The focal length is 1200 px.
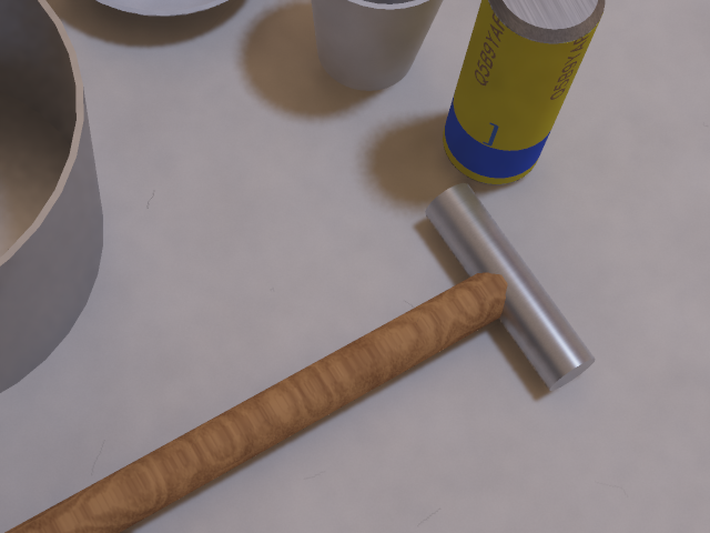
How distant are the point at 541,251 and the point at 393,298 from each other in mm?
83

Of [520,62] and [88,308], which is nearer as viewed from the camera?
[520,62]

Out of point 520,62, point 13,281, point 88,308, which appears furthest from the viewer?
point 88,308

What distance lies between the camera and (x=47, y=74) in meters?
0.58

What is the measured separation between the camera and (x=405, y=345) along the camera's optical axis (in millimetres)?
568

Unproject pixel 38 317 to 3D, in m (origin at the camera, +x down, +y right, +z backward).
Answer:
(0.022, -0.140, -0.533)

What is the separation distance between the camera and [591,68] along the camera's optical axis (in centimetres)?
67.7

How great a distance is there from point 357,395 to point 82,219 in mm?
150

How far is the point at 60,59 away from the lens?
54.4 centimetres

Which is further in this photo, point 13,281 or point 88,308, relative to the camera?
point 88,308

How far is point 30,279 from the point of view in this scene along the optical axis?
0.50 meters

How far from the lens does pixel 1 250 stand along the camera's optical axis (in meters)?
0.59

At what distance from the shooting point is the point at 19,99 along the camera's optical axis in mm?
629

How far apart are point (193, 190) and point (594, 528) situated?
26.0 cm

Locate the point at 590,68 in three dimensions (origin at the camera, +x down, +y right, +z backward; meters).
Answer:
(-0.111, 0.133, -0.677)

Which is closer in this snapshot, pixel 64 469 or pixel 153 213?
pixel 64 469

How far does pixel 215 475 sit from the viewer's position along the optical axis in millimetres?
542

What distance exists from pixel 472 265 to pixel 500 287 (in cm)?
2.0

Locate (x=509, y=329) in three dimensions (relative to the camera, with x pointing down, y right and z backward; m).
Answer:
(0.031, 0.076, -0.588)

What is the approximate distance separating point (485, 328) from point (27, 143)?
0.25 meters

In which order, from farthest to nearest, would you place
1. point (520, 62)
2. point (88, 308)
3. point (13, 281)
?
point (88, 308) → point (520, 62) → point (13, 281)

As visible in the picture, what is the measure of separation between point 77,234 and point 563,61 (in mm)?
229

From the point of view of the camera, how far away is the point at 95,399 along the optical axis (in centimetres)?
56.8
